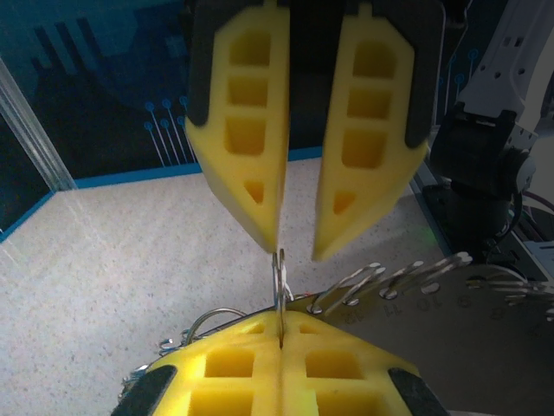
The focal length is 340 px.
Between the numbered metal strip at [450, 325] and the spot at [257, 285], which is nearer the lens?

numbered metal strip at [450, 325]

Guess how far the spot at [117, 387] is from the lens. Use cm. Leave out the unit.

32.5

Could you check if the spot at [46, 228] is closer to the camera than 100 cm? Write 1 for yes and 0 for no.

1

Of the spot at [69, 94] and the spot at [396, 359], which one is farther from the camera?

spot at [69, 94]

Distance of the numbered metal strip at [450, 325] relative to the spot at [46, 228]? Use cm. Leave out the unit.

69.1

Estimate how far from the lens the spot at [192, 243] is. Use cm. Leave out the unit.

49.4

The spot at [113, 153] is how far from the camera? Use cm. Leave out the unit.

74.0

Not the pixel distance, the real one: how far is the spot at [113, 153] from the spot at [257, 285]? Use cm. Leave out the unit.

52.2

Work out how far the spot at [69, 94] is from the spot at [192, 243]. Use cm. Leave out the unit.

43.9

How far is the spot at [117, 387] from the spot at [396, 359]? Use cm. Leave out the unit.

34.7

